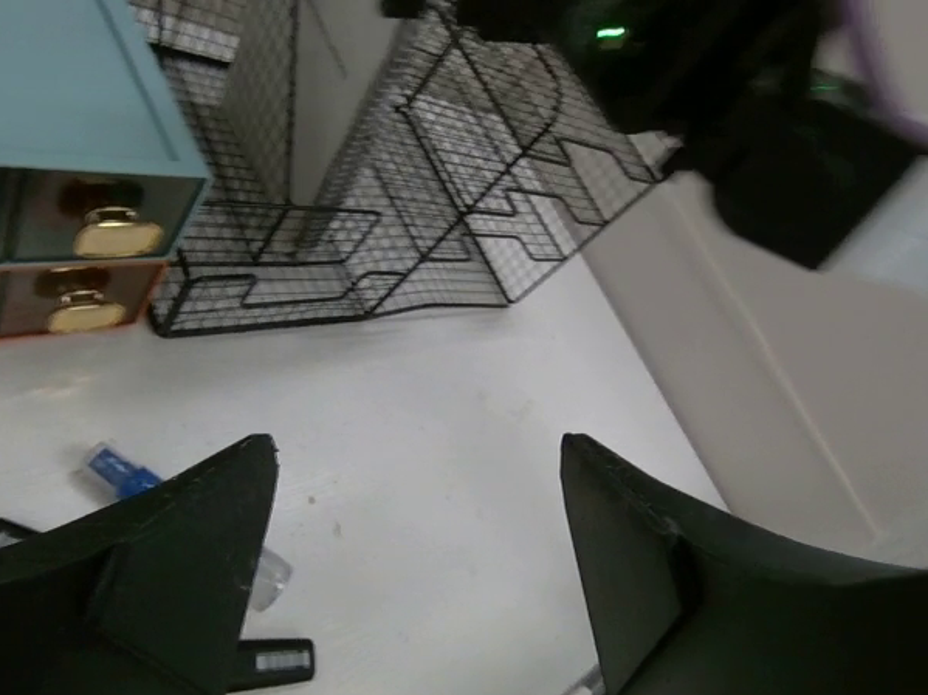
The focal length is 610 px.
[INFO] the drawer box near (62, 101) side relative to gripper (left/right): Left.
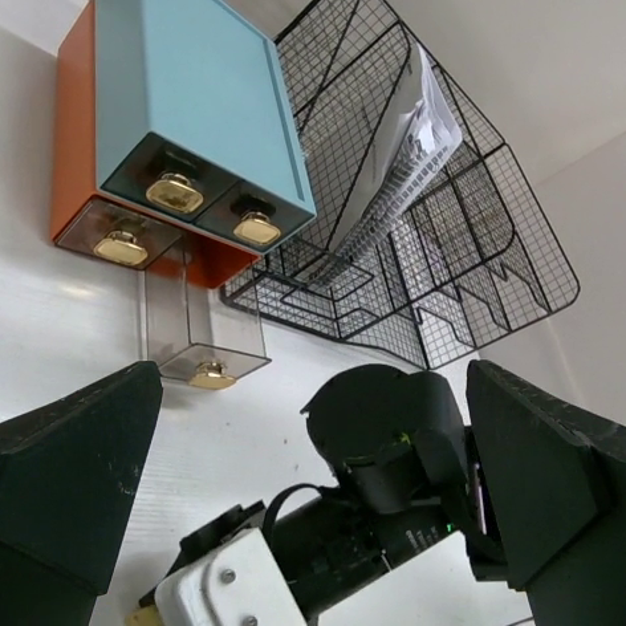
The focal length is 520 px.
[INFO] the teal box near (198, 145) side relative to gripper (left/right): Left.
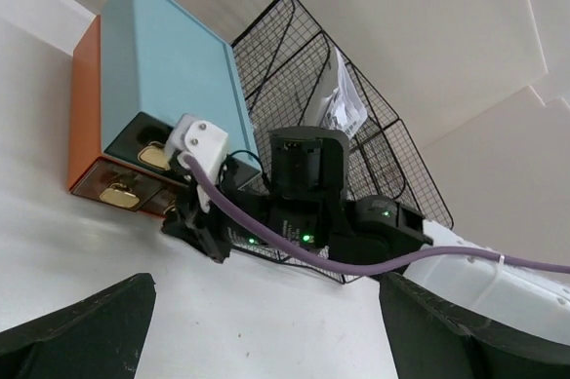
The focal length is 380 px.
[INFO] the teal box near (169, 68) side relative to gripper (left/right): Left.
